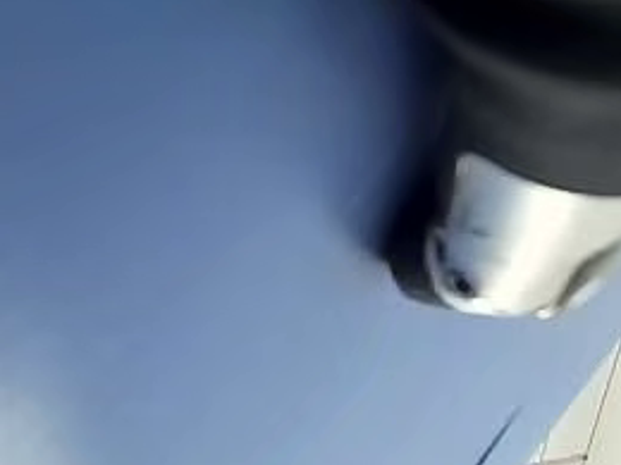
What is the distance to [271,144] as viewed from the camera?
0.074 m

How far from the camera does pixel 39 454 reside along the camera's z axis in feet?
0.252

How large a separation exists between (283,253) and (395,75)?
2.3cm

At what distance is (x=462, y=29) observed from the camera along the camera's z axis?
0.064 meters

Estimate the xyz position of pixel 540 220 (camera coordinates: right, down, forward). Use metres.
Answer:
(0.023, -0.001, 0.078)

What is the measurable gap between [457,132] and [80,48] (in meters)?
0.039

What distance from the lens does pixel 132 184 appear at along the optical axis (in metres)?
0.067

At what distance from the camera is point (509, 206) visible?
0.077 meters

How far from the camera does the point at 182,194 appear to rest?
0.071 meters

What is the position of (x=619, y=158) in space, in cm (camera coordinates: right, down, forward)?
(2.7, -0.7, 7.1)

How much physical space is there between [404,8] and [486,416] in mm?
89

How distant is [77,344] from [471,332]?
6.9 cm

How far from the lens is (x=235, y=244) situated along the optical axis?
0.078 metres

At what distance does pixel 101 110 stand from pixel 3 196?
0.011 m

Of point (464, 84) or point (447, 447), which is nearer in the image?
point (464, 84)

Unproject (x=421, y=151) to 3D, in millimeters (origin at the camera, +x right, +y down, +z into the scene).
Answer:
(13, -10, 90)

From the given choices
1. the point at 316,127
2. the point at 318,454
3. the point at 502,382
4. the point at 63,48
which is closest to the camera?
the point at 63,48

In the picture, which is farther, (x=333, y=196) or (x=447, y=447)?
(x=447, y=447)

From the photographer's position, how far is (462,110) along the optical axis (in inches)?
2.91

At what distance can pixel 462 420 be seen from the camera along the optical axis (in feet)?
0.446

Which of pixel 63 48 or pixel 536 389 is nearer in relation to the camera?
pixel 63 48

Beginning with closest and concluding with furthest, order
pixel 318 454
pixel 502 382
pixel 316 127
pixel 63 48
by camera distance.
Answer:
pixel 63 48
pixel 316 127
pixel 318 454
pixel 502 382

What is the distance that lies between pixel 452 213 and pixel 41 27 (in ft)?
0.163
